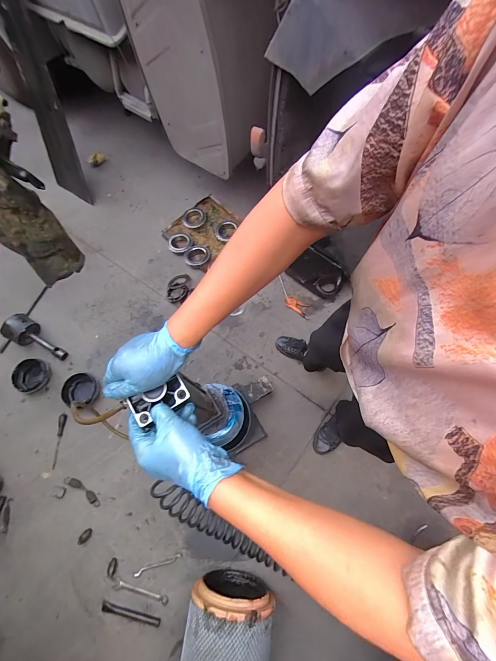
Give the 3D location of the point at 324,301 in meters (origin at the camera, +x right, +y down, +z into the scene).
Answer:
(0.376, -0.142, 1.472)

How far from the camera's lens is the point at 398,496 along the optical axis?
1.165 meters

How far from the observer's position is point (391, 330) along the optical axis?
0.845 feet

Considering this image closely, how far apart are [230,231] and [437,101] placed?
1.561 m

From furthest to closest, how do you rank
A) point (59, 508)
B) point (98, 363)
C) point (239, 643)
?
point (98, 363) > point (59, 508) > point (239, 643)

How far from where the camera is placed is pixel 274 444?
4.152 ft

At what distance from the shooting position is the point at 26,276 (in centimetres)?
155.5

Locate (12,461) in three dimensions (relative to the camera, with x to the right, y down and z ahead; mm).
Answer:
(-1040, 579, 1319)

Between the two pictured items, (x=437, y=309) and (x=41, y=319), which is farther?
(x=41, y=319)

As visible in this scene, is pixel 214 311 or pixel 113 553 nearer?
pixel 214 311

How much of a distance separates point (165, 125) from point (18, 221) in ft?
2.483

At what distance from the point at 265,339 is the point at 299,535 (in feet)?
3.902

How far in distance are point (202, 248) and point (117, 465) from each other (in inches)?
44.17

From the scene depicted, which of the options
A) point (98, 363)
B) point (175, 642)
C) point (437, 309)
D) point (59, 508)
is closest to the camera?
point (437, 309)

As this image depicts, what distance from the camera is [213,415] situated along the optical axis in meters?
0.696

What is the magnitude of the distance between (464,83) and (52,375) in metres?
1.701

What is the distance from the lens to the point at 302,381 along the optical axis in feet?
4.458

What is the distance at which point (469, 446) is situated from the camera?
0.194 meters

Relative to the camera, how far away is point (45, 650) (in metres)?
1.075

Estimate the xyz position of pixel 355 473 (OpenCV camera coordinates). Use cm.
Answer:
(44.4, 58.9, 122.9)

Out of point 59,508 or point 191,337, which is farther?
point 59,508

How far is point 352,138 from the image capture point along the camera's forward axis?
0.826 feet

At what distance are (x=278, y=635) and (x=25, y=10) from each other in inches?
99.96
